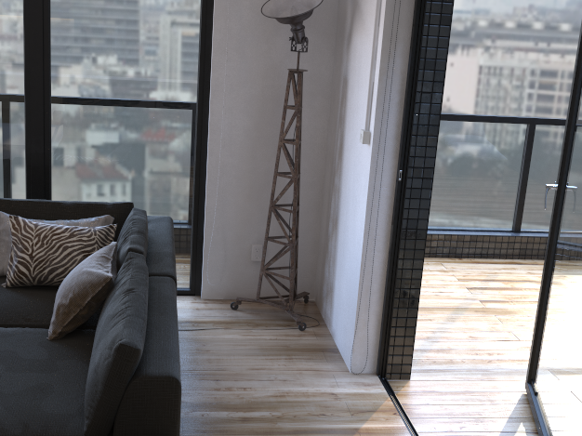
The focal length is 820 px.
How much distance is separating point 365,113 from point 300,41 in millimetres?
727

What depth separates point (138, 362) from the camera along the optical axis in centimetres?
266

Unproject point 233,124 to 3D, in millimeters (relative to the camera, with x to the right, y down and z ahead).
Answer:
(-325, -533, 4669)

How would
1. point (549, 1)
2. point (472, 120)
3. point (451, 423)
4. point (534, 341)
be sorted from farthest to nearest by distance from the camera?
point (549, 1), point (472, 120), point (534, 341), point (451, 423)

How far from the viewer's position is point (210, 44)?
4.58m

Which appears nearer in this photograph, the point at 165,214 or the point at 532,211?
the point at 165,214

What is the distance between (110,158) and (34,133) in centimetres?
44

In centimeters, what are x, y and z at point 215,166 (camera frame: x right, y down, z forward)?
(-44, -29, 472)

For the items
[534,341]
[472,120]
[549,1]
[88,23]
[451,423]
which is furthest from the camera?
[549,1]

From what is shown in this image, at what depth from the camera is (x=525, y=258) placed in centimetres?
630

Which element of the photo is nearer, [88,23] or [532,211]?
[88,23]

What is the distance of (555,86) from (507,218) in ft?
118

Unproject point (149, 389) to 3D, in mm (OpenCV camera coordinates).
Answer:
(-456, 550, 2639)

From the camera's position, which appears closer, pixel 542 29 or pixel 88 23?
pixel 88 23

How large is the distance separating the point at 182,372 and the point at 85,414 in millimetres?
1278

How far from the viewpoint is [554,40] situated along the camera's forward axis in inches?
1549

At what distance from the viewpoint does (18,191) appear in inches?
184

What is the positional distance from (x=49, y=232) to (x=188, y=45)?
139 cm

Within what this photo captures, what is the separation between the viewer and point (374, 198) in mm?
3870

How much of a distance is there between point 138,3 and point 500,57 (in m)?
37.9

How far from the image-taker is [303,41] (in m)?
4.33

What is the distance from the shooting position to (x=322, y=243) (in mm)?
4853

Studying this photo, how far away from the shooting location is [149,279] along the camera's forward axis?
11.5 feet
